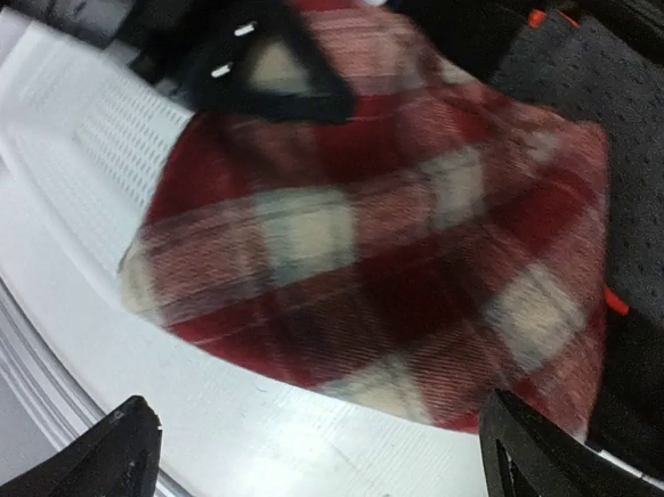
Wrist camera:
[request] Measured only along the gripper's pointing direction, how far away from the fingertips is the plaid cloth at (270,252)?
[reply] Around 7.0 centimeters
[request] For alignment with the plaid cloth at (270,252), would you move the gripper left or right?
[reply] Left
